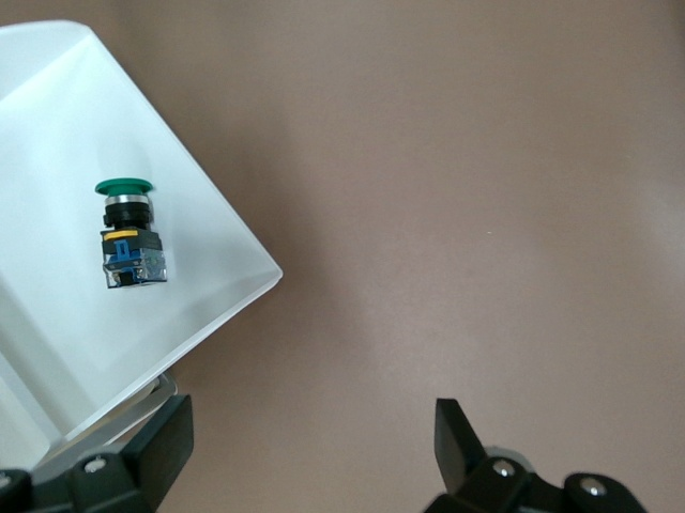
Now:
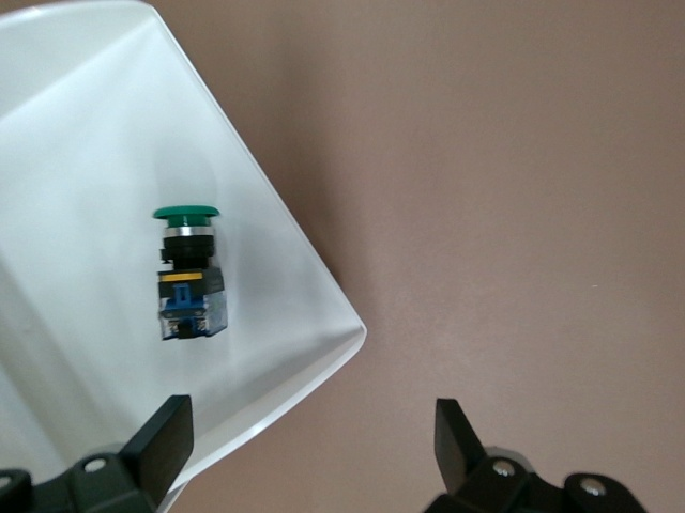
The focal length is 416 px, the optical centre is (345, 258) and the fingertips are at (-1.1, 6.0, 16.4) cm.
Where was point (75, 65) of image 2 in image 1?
[25, 77]
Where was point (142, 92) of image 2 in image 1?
[84, 95]
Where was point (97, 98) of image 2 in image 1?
[46, 102]
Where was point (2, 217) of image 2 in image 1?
out of view
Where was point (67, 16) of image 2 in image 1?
[12, 36]
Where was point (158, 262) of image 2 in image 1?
[102, 226]
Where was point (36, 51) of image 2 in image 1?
out of view
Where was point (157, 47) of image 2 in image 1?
[94, 59]
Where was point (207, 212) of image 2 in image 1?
[140, 183]
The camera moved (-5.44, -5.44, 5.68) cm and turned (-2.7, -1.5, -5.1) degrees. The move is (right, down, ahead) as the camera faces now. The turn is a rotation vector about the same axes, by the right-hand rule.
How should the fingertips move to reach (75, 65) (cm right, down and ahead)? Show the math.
In image 1: (25, 77)
Lens distortion: small
Corrected for the turn = (25, 77) rotated by (2.7, 1.5, 5.1) degrees = (53, 29)
Shift in y = 29 − 65 = -36 px
Pixels from centre = 29 − 258 = -229 px
Depth = (focal length × move down − pixels from centre × move ahead) ÷ shift = (416 × (-5.44) − (-229) × 5.68) ÷ (-36) = (-2263.04 − (-1300.72)) ÷ (-36) = -962.32 ÷ (-36) = 26.7 cm
Right of the camera ≈ -17.6 cm
Down from the camera ≈ -12.6 cm
Offset = (right, down, depth) − fingertips = (-17.6, -12.6, 26.7) − (-1.1, 6.0, 16.4) = (-16.5, -18.6, 10.3) cm
Between the fingers? no
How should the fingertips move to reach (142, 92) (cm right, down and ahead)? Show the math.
In image 1: (84, 95)
Lens distortion: small
Corrected for the turn = (84, 95) rotated by (2.7, 1.5, 5.1) degrees = (110, 52)
Shift in y = 52 − 92 = -40 px
Pixels from centre = 52 − 258 = -206 px
Depth = (focal length × move down − pixels from centre × move ahead) ÷ shift = (416 × (-5.44) − (-206) × 5.68) ÷ (-40) = (-2263.04 − (-1170.08)) ÷ (-40) = -1092.96 ÷ (-40) = 27.3 cm
Right of the camera ≈ -13.4 cm
Down from the camera ≈ -11.0 cm
Offset = (right, down, depth) − fingertips = (-13.4, -11.0, 27.3) − (-1.1, 6.0, 16.4) = (-12.3, -17.0, 10.9) cm
Between the fingers? no
